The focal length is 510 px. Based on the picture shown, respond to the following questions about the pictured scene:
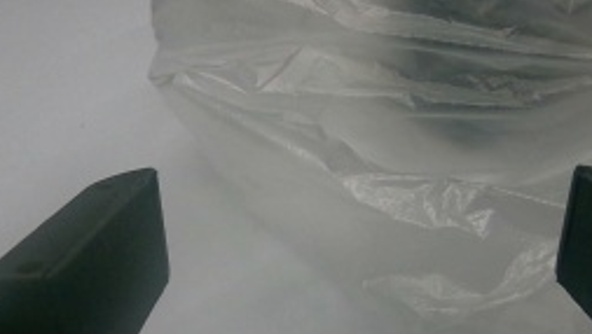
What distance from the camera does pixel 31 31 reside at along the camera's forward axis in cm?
34.6

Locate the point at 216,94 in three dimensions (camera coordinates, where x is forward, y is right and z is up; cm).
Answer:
(15.4, -2.3, 2.1)

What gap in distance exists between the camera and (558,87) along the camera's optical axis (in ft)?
0.410

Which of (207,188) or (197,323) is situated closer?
(197,323)

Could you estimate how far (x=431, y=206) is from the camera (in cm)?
11.3

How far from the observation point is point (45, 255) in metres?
0.073

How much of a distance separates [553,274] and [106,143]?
19.7 cm

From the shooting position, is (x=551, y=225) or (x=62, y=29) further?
(x=62, y=29)

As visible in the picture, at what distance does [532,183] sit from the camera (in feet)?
0.490

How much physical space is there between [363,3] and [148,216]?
76 millimetres

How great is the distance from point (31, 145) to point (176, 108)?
113mm

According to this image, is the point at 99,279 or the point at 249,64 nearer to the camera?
the point at 99,279

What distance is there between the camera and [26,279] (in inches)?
2.65

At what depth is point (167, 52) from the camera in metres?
0.169

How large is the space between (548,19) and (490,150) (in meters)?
0.038

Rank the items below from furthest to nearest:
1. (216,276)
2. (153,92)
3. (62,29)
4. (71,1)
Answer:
(71,1) > (62,29) > (153,92) > (216,276)

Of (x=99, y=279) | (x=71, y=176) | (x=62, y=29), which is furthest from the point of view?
(x=62, y=29)

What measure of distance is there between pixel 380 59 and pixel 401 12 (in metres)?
0.013

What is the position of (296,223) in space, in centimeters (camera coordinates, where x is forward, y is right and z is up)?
(14.7, 0.0, -1.6)

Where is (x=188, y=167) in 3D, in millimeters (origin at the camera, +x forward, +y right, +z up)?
(215, -44, 0)

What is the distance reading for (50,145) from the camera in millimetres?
243

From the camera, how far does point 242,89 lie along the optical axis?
5.99 inches

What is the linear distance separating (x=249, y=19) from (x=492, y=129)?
7.5 centimetres
